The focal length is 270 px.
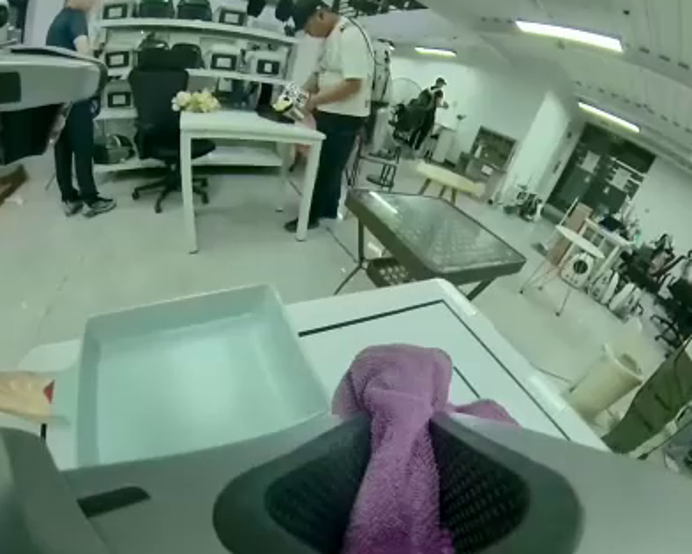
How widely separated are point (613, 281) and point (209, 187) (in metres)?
4.578

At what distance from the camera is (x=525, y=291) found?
2.163m

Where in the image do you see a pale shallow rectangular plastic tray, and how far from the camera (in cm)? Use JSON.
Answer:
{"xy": [184, 373], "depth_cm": 23.8}

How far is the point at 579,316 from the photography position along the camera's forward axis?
201.9 centimetres

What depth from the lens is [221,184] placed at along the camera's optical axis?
2630 mm

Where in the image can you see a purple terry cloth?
(396,387)

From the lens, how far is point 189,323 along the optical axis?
0.910 ft

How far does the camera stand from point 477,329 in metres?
0.370

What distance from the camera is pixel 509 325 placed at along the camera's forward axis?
170.9 centimetres

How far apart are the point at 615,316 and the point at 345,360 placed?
3.745 meters

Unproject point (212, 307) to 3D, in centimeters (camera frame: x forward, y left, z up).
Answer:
(28.3, 14.5, -3.2)

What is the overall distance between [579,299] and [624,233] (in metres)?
1.702

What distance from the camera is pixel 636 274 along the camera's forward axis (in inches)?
100.57

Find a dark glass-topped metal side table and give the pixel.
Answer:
[431, 235]

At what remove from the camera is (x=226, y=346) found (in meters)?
0.271

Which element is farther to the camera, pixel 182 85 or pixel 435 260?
pixel 182 85

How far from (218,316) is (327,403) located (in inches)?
6.42

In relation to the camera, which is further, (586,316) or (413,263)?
(586,316)

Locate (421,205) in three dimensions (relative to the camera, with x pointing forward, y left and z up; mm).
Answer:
(1221, -351, 346)

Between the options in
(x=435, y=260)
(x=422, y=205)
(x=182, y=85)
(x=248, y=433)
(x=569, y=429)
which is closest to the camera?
(x=248, y=433)
